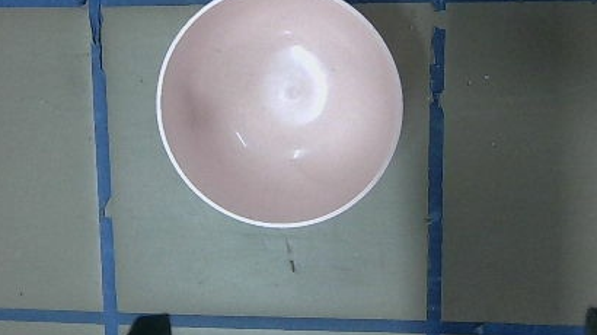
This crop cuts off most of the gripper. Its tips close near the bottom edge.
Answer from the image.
Question: Gripper needs to face the pink bowl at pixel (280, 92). What's the shift across and up/down?
Answer: 4 cm left and 2 cm up.

Question: Compute the distance along the gripper's forward axis from the finger tips to the pink bowl.
Answer: Roughly 31 cm.

